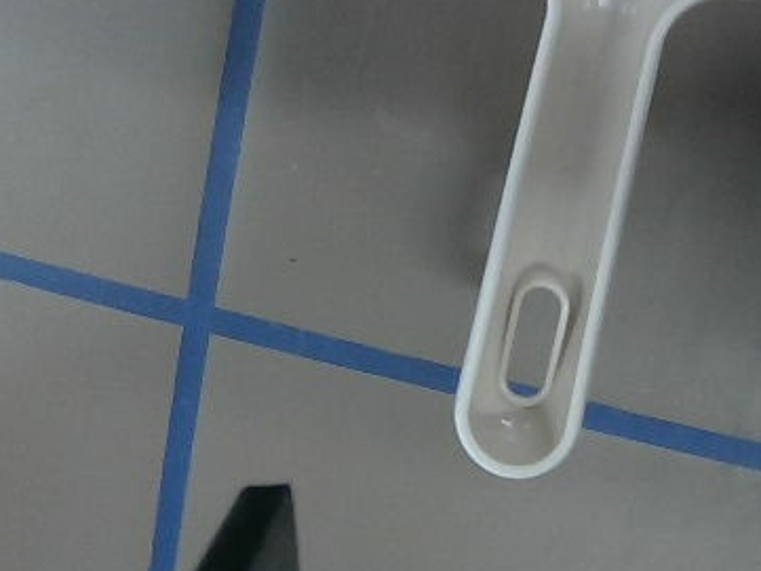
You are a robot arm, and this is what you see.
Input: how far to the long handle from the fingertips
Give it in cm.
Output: 11.0
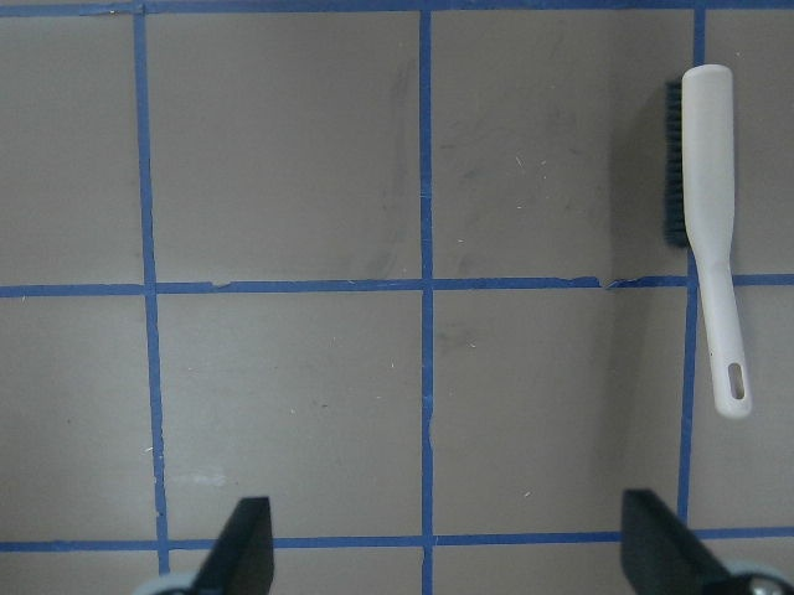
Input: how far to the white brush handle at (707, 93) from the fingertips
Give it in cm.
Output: 42.3
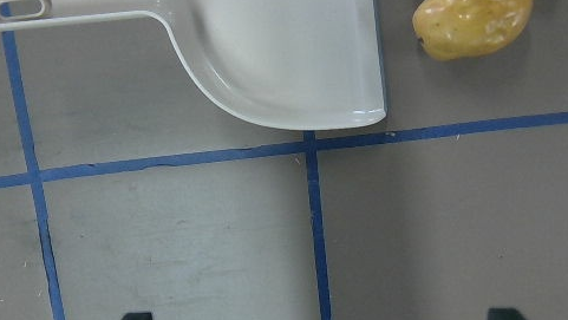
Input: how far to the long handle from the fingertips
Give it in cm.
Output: 31.4
